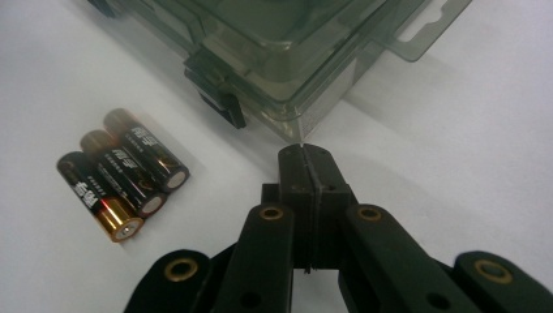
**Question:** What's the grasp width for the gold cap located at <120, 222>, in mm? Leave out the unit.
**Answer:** 17

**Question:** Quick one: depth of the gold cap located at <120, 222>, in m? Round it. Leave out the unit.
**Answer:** 0.12

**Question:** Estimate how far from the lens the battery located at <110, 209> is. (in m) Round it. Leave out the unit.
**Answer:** 0.12

